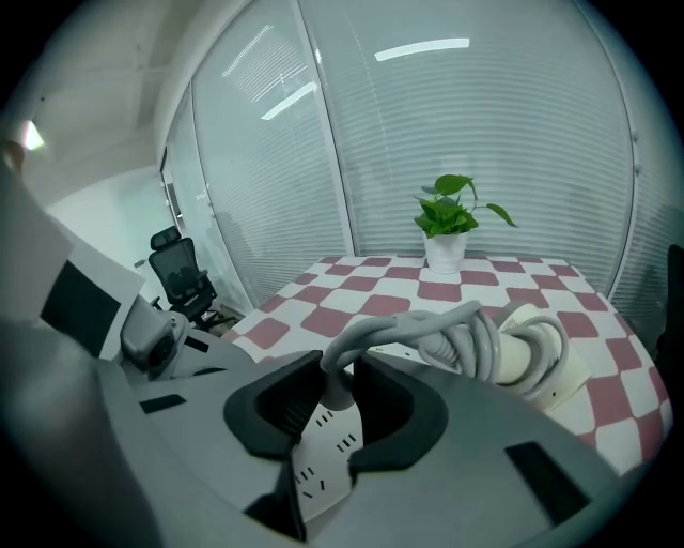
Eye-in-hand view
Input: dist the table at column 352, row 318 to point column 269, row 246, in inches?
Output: 30.7 in
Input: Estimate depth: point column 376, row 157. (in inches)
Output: 17.8 in
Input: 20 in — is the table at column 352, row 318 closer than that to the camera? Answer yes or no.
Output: yes
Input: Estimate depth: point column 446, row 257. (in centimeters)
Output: 32.3 cm
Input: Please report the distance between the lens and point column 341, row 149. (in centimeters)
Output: 48.5 cm
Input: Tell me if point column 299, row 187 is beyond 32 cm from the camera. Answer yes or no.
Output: yes
